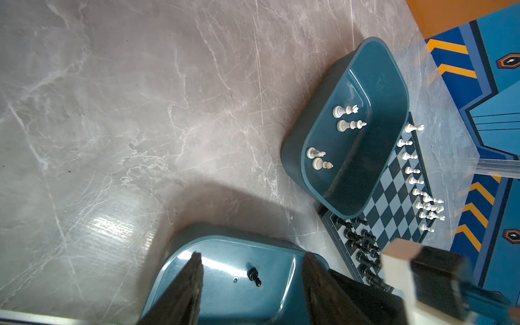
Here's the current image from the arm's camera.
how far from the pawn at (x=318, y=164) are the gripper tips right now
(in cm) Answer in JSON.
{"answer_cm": 25.0}

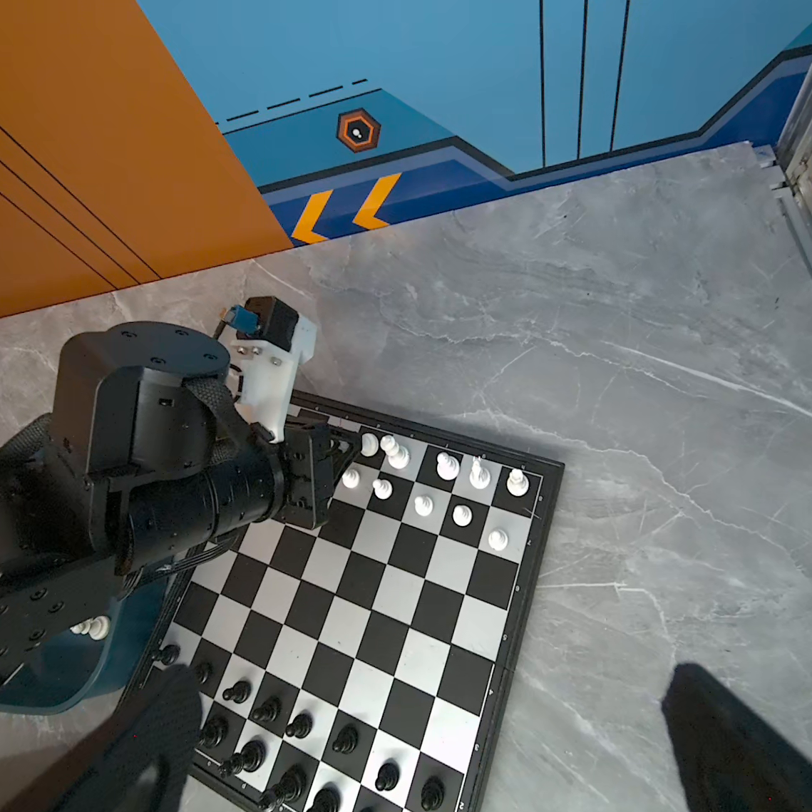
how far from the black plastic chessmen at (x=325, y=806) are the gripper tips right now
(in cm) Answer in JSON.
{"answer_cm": 33.6}

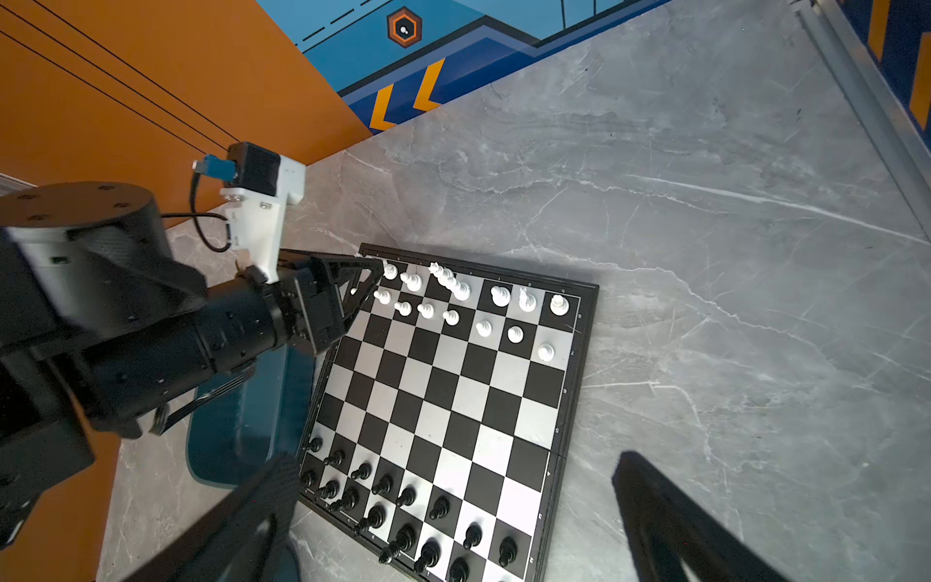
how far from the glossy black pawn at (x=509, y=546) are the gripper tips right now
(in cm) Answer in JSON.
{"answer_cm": 27.6}

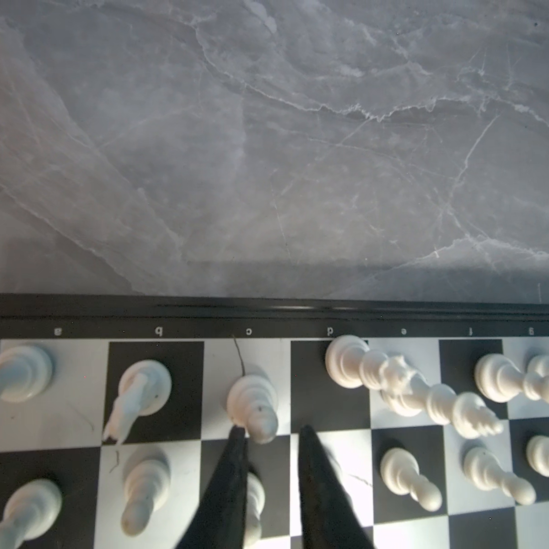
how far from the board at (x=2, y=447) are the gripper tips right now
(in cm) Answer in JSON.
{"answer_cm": 9.5}

